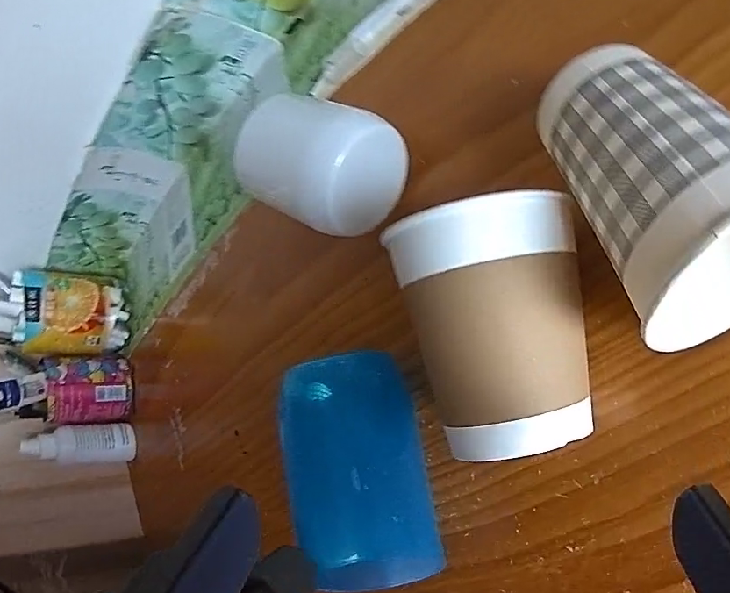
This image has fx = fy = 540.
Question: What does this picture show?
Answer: Two paper cups, a translucent blue cup and a white rounded container lie on a wooden surface, with leaf-patterned boxes and small colourful packages off to the left and dark gripper fingers at the bottom.

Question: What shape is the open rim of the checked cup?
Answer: Round

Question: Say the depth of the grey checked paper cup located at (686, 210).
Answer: approximately 4in

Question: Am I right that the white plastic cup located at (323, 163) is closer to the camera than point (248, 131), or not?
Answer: yes

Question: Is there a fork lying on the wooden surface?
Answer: No

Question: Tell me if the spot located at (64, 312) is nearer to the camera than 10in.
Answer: no

